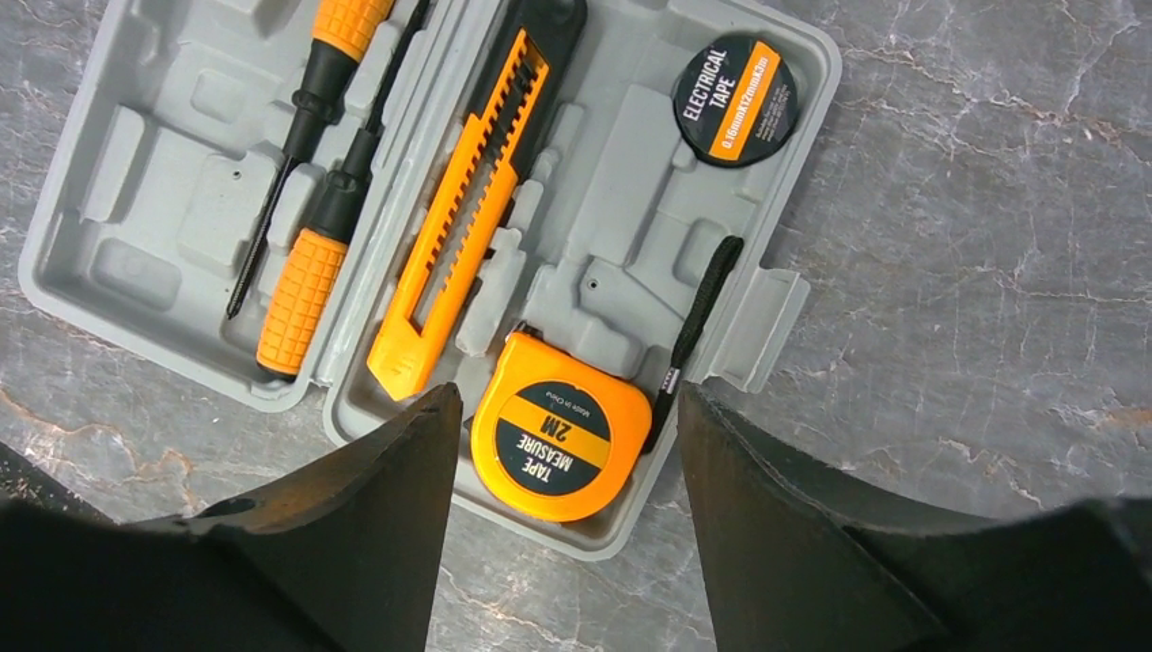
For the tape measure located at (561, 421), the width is 5.8 centimeters.
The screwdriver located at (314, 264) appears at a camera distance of 21.0 centimeters.
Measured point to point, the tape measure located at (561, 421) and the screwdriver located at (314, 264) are 10.5 centimeters apart.
